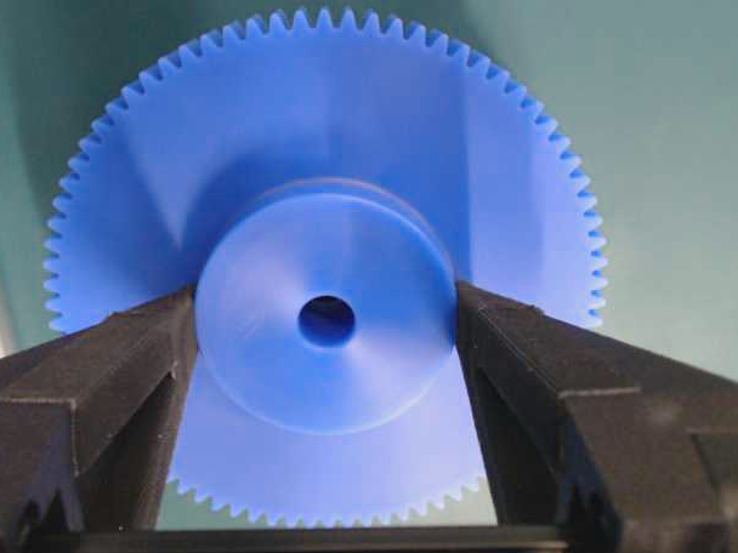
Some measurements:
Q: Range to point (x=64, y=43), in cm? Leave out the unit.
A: 18.9
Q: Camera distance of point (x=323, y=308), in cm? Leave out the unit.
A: 16.9
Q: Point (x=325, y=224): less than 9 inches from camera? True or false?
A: true
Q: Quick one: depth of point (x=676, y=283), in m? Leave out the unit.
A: 0.219
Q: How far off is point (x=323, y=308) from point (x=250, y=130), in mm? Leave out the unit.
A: 41
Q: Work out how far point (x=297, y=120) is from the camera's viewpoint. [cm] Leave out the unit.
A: 15.9
